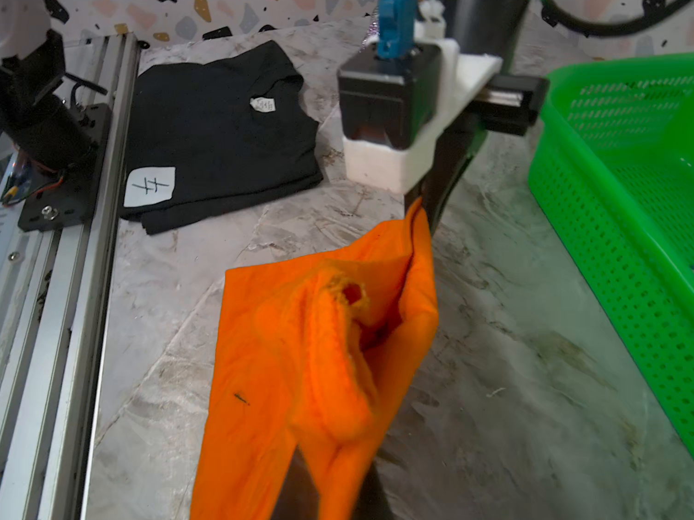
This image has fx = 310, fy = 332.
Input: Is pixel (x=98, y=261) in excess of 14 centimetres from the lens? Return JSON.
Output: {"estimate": true}
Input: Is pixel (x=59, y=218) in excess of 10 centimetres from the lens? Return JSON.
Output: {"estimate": true}
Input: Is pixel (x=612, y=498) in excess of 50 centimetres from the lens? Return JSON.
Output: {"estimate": false}
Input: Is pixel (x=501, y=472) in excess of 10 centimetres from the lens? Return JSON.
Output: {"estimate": true}
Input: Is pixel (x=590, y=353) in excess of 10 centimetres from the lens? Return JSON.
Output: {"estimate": true}
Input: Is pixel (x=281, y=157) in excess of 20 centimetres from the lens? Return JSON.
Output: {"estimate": true}
